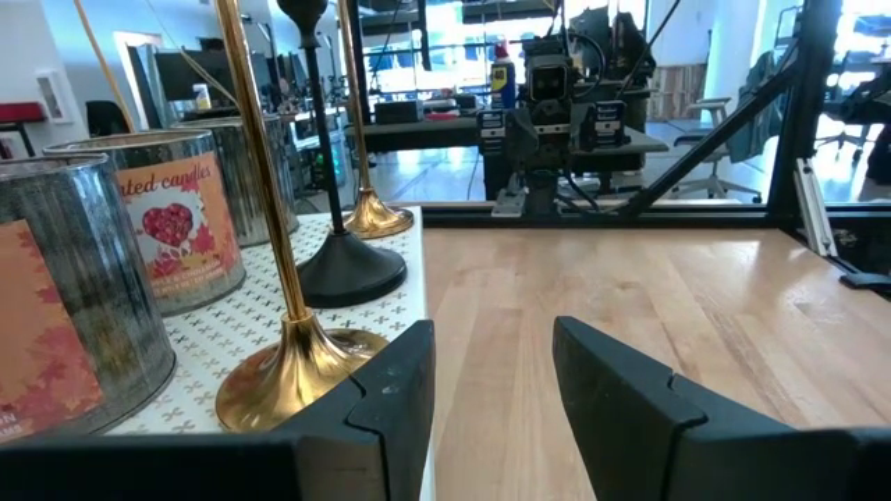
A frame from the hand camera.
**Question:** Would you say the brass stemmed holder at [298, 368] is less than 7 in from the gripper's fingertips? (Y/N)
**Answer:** Y

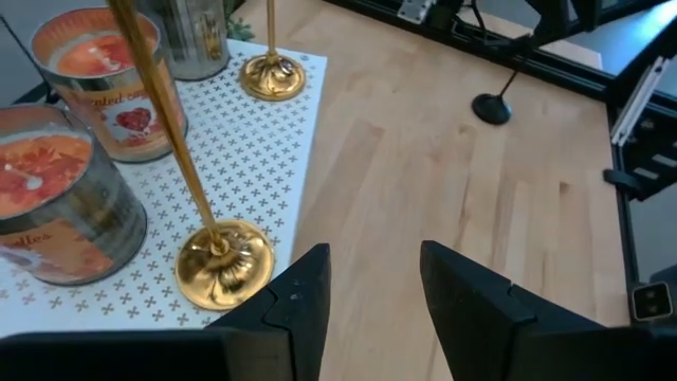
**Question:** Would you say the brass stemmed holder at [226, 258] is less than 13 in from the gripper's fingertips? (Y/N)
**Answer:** Y

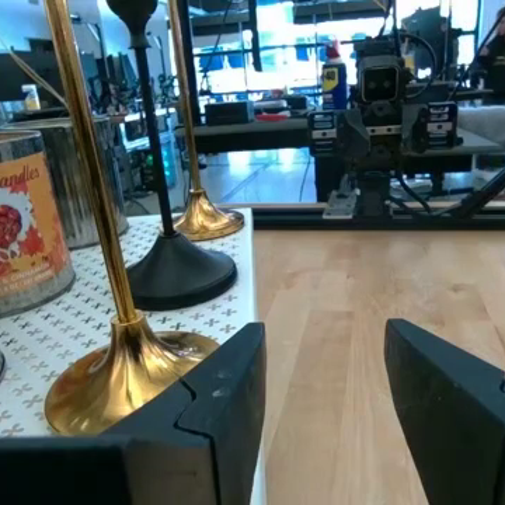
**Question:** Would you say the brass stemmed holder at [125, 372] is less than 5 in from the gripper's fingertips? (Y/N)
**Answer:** Y

